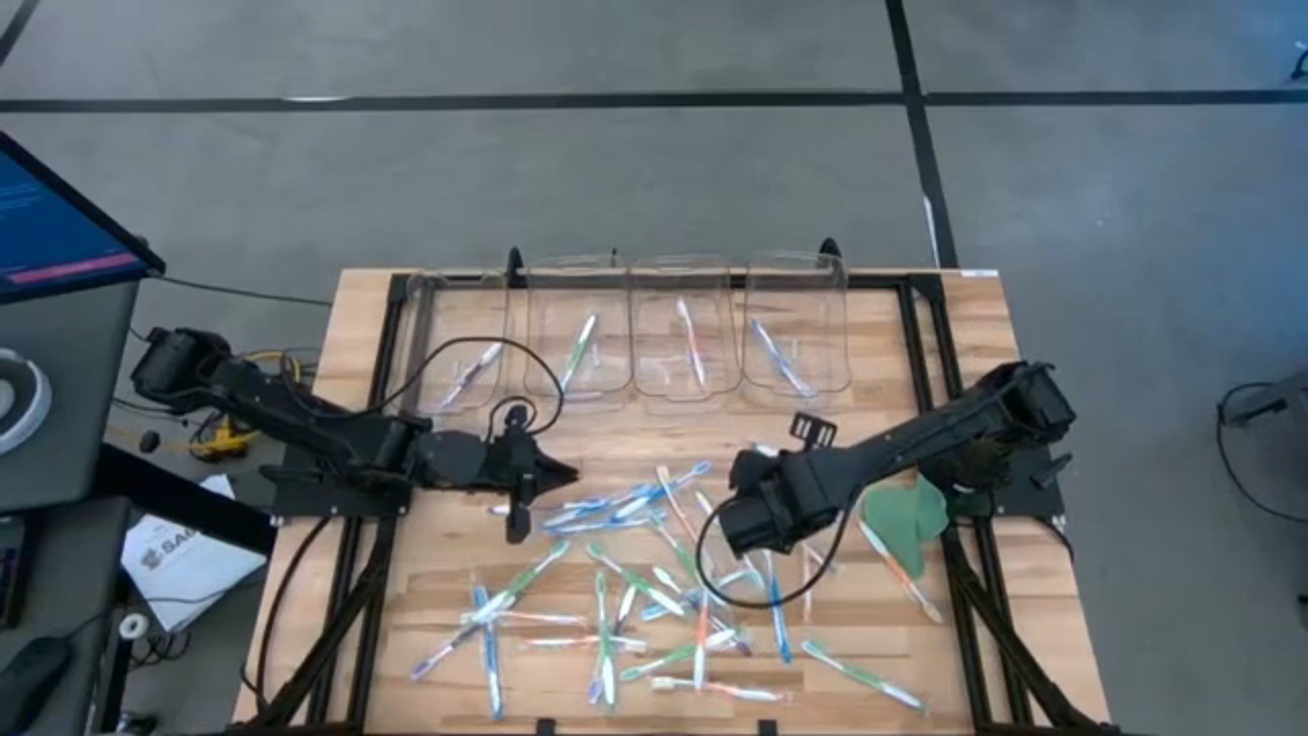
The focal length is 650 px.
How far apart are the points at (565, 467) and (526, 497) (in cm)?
7.1
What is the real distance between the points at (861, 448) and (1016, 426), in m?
0.147
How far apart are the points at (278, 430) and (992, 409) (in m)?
0.824
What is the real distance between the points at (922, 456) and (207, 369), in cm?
79.2
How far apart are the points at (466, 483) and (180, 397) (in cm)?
32.3
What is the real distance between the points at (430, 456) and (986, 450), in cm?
67.6
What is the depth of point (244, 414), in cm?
78.8
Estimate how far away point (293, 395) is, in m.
0.742
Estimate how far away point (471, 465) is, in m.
0.749
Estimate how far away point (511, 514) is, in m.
0.819
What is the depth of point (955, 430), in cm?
63.2
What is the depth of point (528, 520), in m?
0.816
